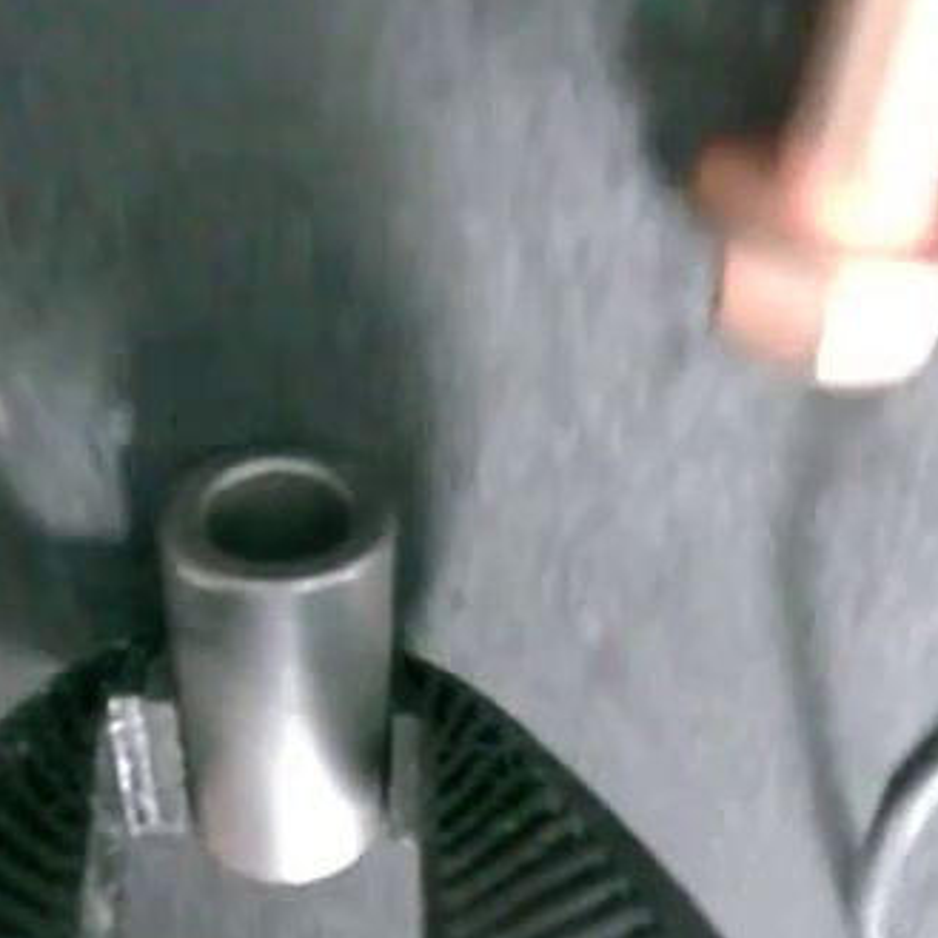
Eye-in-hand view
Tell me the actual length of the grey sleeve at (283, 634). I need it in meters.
0.041 m
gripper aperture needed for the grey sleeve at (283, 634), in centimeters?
1.9 cm
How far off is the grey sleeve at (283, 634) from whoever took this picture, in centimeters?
10.4 cm
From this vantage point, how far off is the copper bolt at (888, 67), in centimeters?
8.8 cm
